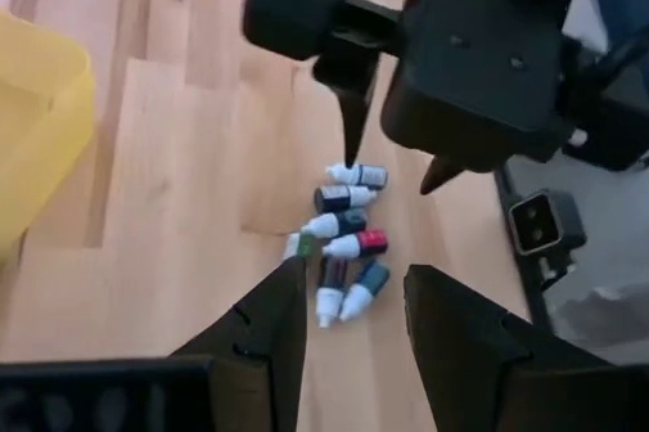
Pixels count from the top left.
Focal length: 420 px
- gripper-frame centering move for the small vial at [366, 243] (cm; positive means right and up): [2.0, -7.3]
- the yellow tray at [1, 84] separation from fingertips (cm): 31.4
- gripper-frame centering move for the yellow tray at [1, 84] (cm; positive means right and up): [-23.7, 3.6]
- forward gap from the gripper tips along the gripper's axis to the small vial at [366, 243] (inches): 6.9
